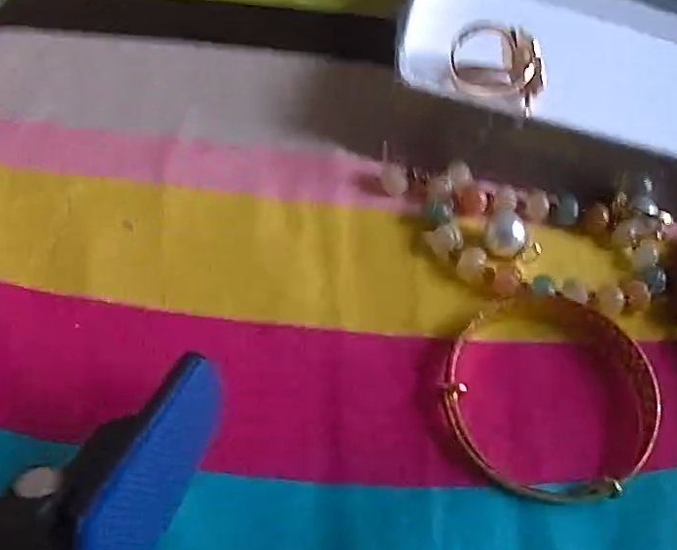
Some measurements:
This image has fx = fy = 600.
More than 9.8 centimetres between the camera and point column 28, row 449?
yep
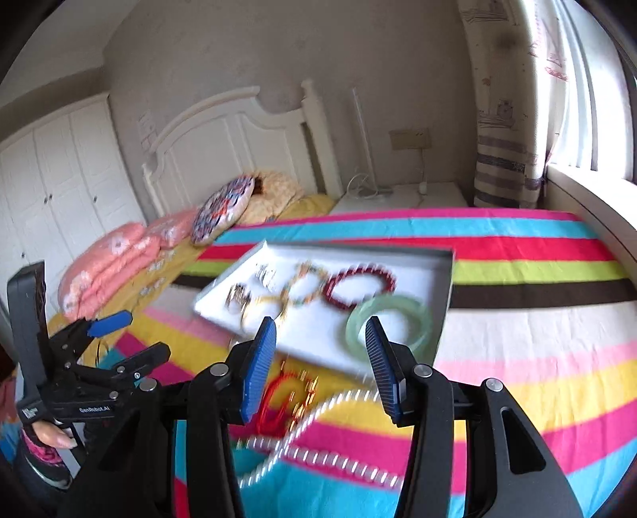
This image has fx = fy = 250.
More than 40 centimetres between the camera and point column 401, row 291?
nope
